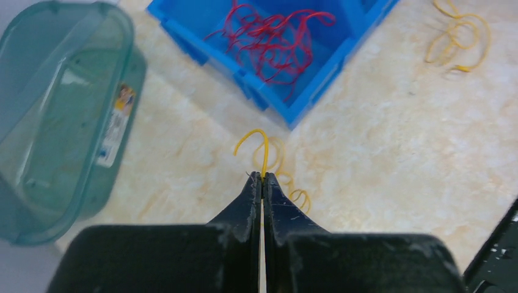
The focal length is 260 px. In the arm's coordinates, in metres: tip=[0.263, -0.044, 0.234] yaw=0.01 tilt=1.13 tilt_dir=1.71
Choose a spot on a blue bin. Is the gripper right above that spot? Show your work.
Blue bin: pixel (191, 18)
Where the gripper would land: (307, 198)
Error right in the picture ~ -0.152 m
Error up in the picture ~ 0.263 m
Picture right, in the arm's axes = (cos(yaw), sin(yaw)) = (cos(0.01), sin(0.01)) = (1.000, 0.010)
Picture up, in the arm's axes = (-sin(yaw), cos(yaw)) = (-0.010, 1.000)
Move = error right * picture right + error up * picture up = -0.152 * (1.000, 0.010) + 0.263 * (-0.010, 1.000) = (-0.155, 0.261) m
Goal = tip + move = (0.263, -0.044) + (-0.155, 0.261) = (0.108, 0.217) m
Length of the move = sqrt((-0.155)**2 + 0.261**2) = 0.304 m
Lined up (within 0.02 m)? 0.304 >= 0.02, so no
